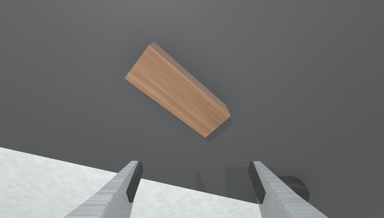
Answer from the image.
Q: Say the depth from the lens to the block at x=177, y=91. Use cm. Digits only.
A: 18.1
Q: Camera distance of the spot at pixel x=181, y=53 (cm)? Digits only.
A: 19.0
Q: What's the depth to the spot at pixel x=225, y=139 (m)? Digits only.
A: 0.251
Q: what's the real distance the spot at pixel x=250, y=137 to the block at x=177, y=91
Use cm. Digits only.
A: 14.2
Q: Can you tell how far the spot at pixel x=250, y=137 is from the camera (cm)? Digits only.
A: 25.0
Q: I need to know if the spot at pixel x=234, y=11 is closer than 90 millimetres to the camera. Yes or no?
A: no
